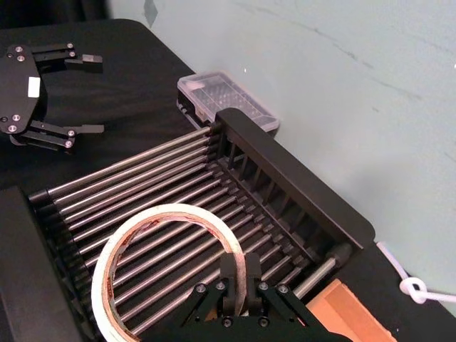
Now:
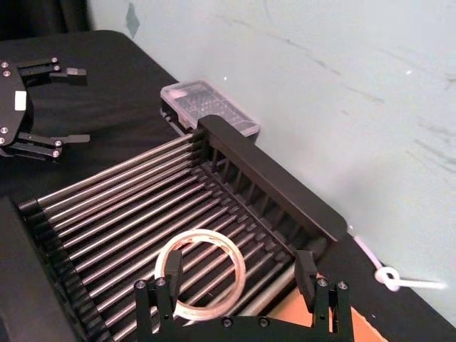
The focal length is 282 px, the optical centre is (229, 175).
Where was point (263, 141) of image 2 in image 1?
[283, 137]
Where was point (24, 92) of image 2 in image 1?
[38, 79]
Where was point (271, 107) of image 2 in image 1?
[292, 102]
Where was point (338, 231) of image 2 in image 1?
[365, 238]
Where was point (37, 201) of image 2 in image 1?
[47, 192]
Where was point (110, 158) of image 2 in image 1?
[123, 150]
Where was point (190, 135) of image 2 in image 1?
[208, 129]
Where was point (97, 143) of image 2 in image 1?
[111, 134]
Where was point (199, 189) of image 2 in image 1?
[215, 185]
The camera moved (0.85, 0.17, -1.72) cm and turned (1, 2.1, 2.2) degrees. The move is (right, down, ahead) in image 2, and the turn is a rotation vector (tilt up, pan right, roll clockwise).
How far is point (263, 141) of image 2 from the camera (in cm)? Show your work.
Match in image 1: (283, 137)
Lens distortion: small
Corrected for the turn = (283, 137) rotated by (-1, -2.1, -2.2) degrees = (271, 140)
Shift in x = 271 - 263 = 8 px, too small to triangulate
Depth: about 44.1 cm
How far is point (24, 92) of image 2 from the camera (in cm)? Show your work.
Match in image 1: (38, 79)
Lens distortion: small
Corrected for the turn = (38, 79) rotated by (-1, -2.1, -2.2) degrees = (20, 90)
Shift in x = 20 - 24 = -4 px, too small to triangulate
Depth: about 26.1 cm
